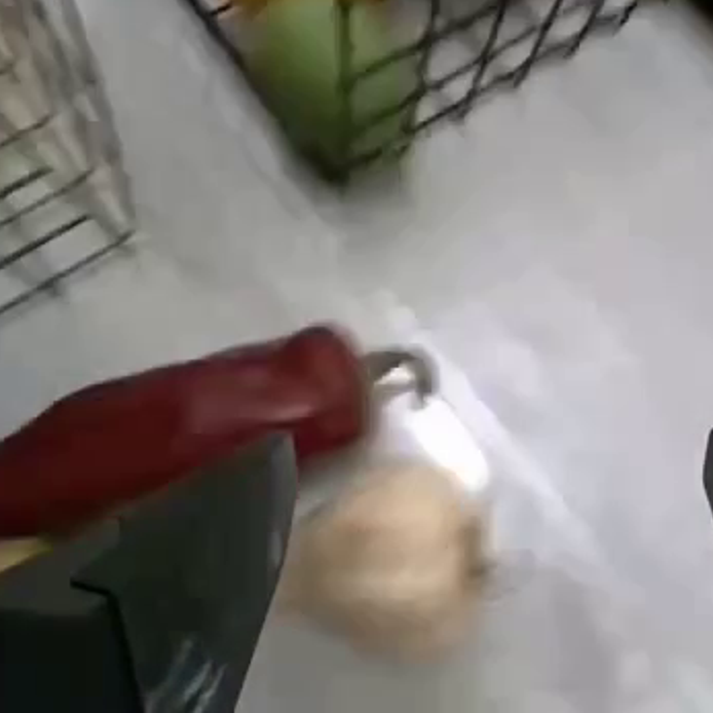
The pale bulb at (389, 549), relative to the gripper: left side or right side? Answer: Pretty sure it's left.
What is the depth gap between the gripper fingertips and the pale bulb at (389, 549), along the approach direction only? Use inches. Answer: About 1.3 in along the axis.
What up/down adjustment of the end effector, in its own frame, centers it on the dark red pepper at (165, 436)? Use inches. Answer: The gripper should go 1.1 in down.
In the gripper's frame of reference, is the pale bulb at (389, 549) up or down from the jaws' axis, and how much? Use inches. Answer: Move 1.7 in down.
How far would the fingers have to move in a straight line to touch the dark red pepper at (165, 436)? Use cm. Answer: 10.3 cm away.
